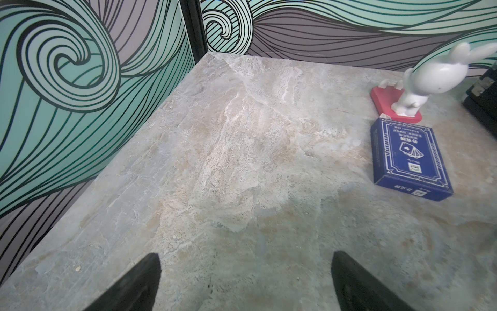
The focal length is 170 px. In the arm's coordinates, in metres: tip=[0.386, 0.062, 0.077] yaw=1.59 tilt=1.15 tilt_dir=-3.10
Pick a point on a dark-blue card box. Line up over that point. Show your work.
Dark-blue card box: pixel (405, 156)
Going straight down, the gripper lands at: (248, 276)
Offset right in the image: about 0.171 m
Offset up in the image: about 0.100 m
Image right, in the arm's axes = (cos(yaw), sin(yaw)) = (cos(1.59), sin(1.59)) = (-0.019, 1.000)
Image up, in the arm's axes = (-sin(yaw), cos(yaw)) = (-1.000, -0.019)
Move = offset right * image right + offset up * image up = 0.171 * (-0.019, 1.000) + 0.100 * (-1.000, -0.019) = (-0.103, 0.169) m
Target = tip + move = (0.386, 0.062) + (-0.103, 0.169) = (0.283, 0.231) m
Distance to move = sqrt((-0.103)^2 + 0.169^2) = 0.198 m
Lined up before the move (within 0.02 m)? 0.198 >= 0.02, so no
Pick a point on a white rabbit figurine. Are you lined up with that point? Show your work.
White rabbit figurine: pixel (435, 75)
Going straight down, the gripper lands at: (248, 276)
Offset right in the image: about 0.210 m
Offset up in the image: about 0.168 m
Image right, in the arm's axes = (cos(yaw), sin(yaw)) = (cos(1.59), sin(1.59)) = (-0.019, 1.000)
Image up, in the arm's axes = (-sin(yaw), cos(yaw)) = (-1.000, -0.019)
Move = offset right * image right + offset up * image up = 0.210 * (-0.019, 1.000) + 0.168 * (-1.000, -0.019) = (-0.172, 0.207) m
Target = tip + move = (0.386, 0.062) + (-0.172, 0.207) = (0.214, 0.269) m
Distance to move = sqrt((-0.172)^2 + 0.207^2) = 0.269 m
Lined up (within 0.02 m)? 0.269 >= 0.02, so no
